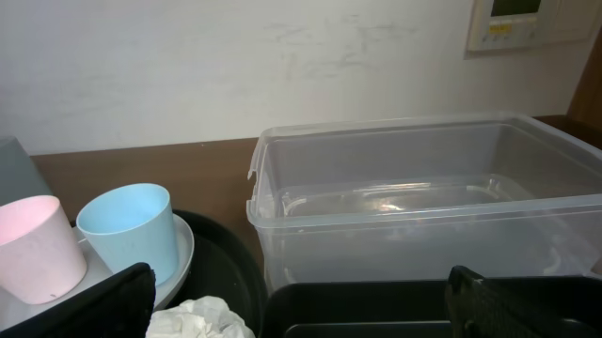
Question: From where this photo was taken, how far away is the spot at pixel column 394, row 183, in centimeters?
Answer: ~42.3 cm

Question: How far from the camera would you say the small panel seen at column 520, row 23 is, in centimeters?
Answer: ~53.1 cm

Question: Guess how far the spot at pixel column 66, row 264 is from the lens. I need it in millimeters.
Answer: ~291 mm

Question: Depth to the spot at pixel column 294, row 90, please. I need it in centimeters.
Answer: ~58.7 cm

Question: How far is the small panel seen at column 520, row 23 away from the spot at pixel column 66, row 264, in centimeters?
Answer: ~74.5 cm

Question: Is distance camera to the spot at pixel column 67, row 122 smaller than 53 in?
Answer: yes

